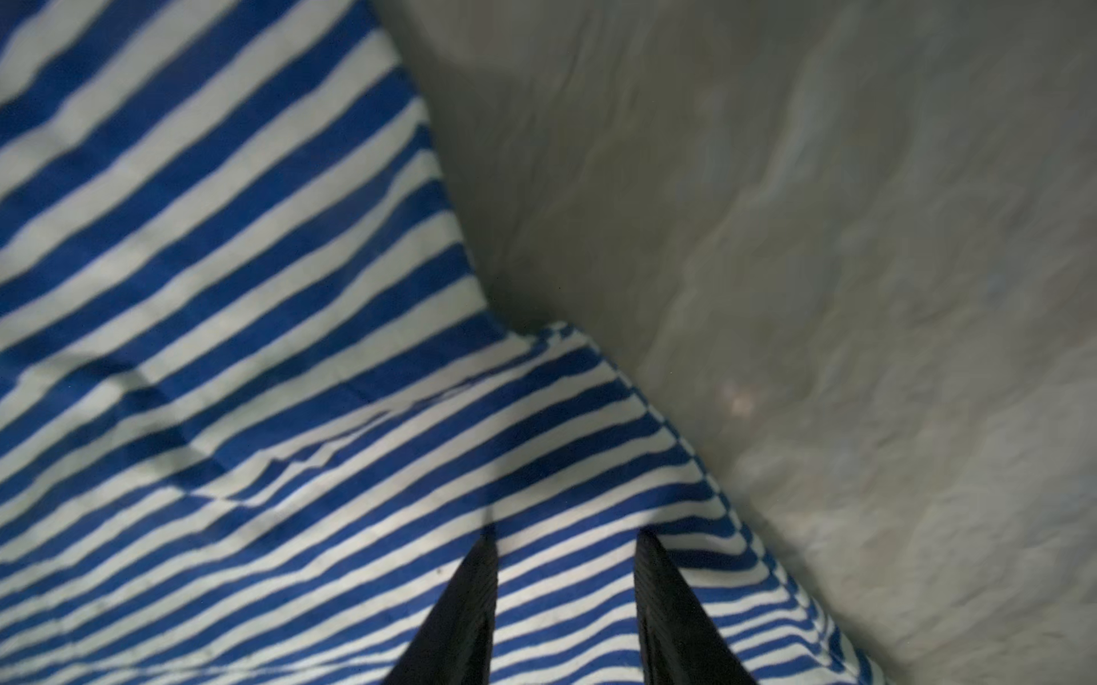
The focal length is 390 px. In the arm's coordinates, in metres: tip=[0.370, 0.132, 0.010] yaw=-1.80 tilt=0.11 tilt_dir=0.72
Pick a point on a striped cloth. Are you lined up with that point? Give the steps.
Striped cloth: at (279, 417)
Going straight down, the gripper lands at: (559, 552)
Gap right in the picture ~ -0.058 m
Gap up in the picture ~ 0.038 m
Picture right, in the arm's axes = (cos(yaw), sin(yaw)) = (cos(-1.80), sin(-1.80)) = (-0.227, -0.974)
Picture up, in the arm's axes = (-sin(yaw), cos(yaw)) = (0.974, -0.227)
Move = gap right * picture right + gap up * picture up = -0.058 * (-0.227, -0.974) + 0.038 * (0.974, -0.227) = (0.050, 0.048) m
Goal = tip + move = (0.370, 0.132) + (0.050, 0.048) = (0.420, 0.180) m
Length of the move = sqrt(0.050**2 + 0.048**2) = 0.069 m
Lined up (within 0.02 m)? 0.069 >= 0.02, so no
